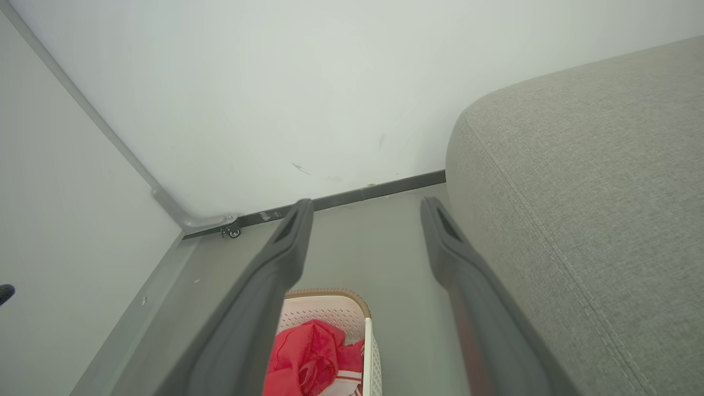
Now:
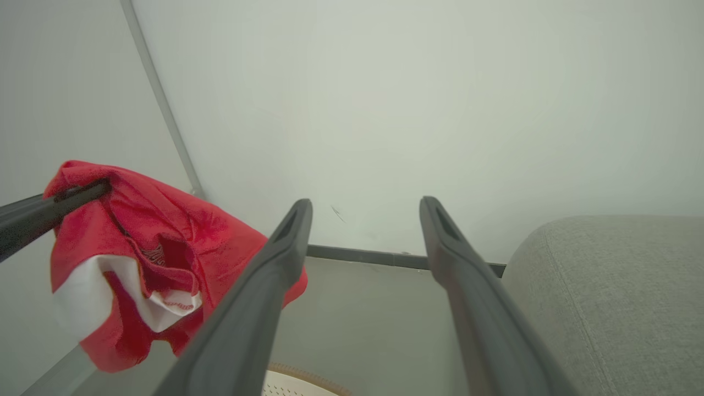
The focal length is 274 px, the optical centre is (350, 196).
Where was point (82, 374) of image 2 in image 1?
[113, 381]
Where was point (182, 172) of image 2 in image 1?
[137, 177]
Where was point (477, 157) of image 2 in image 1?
[404, 73]
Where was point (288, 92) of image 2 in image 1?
[212, 62]
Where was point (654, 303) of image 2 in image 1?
[539, 124]
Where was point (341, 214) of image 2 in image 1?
[303, 168]
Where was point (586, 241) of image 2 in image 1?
[491, 104]
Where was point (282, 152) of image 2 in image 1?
[228, 125]
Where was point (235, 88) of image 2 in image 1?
[158, 75]
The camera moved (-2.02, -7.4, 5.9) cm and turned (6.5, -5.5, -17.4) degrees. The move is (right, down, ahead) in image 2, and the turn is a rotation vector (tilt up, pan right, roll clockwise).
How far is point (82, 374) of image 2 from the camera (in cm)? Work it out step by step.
In image 1: (113, 381)
Lens distortion: too large to triangulate
Depth: about 62.5 cm
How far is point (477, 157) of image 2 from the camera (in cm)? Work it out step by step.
In image 1: (404, 73)
Lens distortion: small
Without the rotation = (404, 73) rotated by (-6.5, 5.5, 17.4) degrees = (459, 130)
Parallax in y = 130 - 157 = -27 px
Pixels from centre = 130 - 196 = -66 px
Depth = (focal length * move down - pixels from centre * move ahead) / parallax = (274 * (-7.4) - (-66) * 5.9) / (-27) = (-2027.6 - (-389.4)) / (-27) = -1638.2 / (-27) = 60.7 cm
